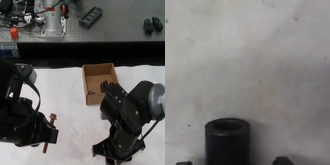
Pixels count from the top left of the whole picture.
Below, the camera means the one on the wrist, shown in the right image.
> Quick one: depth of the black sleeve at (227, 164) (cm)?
Maybe 10.0 cm.
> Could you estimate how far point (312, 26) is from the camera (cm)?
Its depth is about 10.7 cm.
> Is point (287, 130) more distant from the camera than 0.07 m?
Yes
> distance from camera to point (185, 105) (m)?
Maybe 0.116 m.
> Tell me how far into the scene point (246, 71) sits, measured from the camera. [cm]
Estimated at 11.2 cm.
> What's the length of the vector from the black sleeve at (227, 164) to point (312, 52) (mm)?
Close to 50 mm.
